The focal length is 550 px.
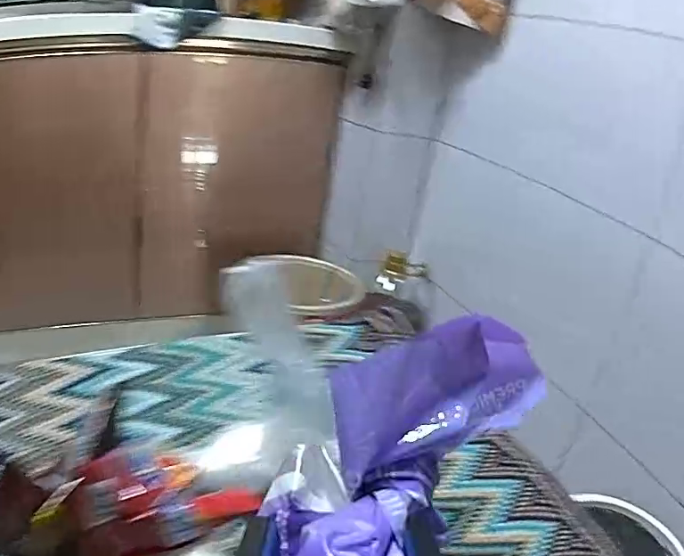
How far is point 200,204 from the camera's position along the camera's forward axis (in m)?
1.232

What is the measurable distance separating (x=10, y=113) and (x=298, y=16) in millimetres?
822

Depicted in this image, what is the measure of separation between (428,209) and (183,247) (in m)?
0.571

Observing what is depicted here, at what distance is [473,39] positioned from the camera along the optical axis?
41.40 inches

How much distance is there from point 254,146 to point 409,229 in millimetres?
404

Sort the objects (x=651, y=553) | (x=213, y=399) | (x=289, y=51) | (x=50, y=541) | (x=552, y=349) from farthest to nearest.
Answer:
(x=289, y=51) → (x=552, y=349) → (x=651, y=553) → (x=213, y=399) → (x=50, y=541)

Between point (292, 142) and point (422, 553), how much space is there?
1232 millimetres

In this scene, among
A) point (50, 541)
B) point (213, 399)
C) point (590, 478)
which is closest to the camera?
point (50, 541)

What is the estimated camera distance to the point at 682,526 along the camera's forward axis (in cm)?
61.5

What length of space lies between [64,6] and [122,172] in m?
0.708

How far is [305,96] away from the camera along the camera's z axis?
1223mm

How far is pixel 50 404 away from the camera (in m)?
0.366

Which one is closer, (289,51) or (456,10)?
(456,10)

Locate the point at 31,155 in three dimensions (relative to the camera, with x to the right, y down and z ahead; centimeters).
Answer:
(-65.0, -29.1, 101.6)

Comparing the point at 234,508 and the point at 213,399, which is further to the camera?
the point at 213,399

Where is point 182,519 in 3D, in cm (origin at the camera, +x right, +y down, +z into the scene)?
(-7.7, 11.2, 23.4)

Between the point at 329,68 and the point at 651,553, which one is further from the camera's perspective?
the point at 329,68

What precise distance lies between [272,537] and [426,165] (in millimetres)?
1173

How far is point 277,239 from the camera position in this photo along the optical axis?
1351 millimetres

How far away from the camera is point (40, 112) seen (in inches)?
38.95

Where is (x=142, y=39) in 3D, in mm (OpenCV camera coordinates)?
(-398, -507, 1002)

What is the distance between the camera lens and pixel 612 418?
0.758m

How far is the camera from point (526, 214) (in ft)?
3.091
